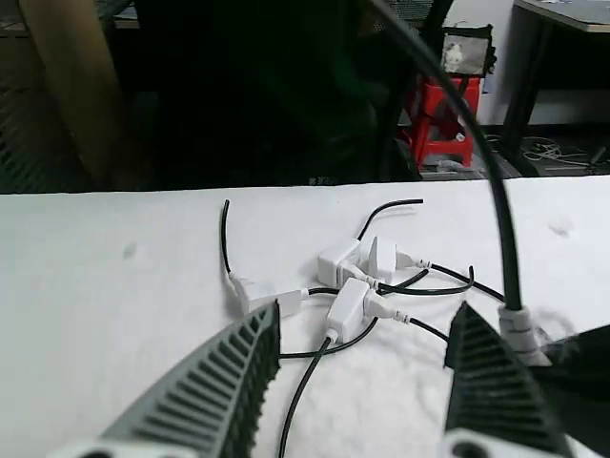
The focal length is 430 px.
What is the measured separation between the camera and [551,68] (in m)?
1.66

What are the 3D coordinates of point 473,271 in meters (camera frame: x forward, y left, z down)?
(0.370, -0.151, 0.041)

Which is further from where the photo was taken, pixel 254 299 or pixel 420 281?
pixel 420 281

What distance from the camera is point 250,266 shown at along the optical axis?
0.38 m

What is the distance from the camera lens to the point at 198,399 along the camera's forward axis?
90 millimetres

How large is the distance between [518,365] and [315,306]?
25.7 cm

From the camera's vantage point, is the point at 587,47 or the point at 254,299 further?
the point at 587,47

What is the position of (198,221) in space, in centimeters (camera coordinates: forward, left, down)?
(41.9, 9.4, -0.2)

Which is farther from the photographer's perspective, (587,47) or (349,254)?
(587,47)

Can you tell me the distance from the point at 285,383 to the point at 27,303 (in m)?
0.21

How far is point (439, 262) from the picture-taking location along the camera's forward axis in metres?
0.38

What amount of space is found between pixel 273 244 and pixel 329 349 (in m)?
0.12

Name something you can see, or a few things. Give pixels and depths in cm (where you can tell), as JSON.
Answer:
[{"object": "paper sheet", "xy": [467, 52], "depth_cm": 139.0}, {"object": "red stand", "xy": [440, 134]}]

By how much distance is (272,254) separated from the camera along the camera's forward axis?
1.283 feet

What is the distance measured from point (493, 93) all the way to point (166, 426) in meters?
1.95

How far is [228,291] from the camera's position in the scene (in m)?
0.35

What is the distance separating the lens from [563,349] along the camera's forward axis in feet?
0.45

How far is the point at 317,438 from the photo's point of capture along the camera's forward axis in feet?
0.87
